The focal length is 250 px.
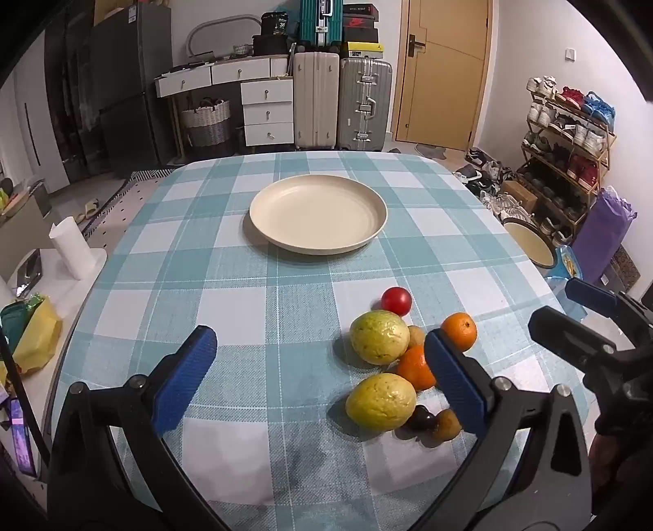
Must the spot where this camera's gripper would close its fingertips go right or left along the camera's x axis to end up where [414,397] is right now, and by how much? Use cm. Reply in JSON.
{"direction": "right", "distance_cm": 7.0}

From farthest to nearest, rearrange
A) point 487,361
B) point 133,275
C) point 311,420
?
point 133,275 → point 487,361 → point 311,420

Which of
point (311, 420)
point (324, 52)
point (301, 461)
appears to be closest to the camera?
point (301, 461)

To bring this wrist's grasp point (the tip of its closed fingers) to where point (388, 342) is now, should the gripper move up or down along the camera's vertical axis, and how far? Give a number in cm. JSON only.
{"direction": "down", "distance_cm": 3.3}

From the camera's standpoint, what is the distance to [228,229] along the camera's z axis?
35.3cm

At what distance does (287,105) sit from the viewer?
147.1 cm

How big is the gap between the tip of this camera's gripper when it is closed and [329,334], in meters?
0.114

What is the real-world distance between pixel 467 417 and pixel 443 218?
38.9cm

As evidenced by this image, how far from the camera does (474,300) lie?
266mm

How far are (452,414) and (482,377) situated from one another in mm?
130

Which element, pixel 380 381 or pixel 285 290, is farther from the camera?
pixel 285 290

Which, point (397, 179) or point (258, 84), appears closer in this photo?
point (397, 179)

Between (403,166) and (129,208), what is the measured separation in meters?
1.615

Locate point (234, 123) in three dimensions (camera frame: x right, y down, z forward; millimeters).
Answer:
(-655, -1005, 1638)

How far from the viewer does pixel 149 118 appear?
4.409 feet

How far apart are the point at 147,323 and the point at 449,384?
0.290 meters

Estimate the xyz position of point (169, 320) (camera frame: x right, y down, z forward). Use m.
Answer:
(-0.168, 0.071, 0.236)

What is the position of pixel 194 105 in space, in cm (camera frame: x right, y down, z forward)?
(-106.4, -126.6, 164.0)

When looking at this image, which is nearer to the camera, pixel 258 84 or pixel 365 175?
pixel 365 175

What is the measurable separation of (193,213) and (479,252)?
18.55 inches

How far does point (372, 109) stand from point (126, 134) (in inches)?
75.13

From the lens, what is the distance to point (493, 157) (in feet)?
6.337

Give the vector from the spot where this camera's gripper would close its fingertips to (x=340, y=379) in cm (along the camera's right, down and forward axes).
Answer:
(1.8, 7.4, 7.2)

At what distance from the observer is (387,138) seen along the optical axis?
2.111 meters

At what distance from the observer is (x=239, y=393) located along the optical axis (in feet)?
0.616

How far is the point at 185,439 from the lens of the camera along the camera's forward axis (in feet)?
0.484

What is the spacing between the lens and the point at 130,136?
1389 millimetres
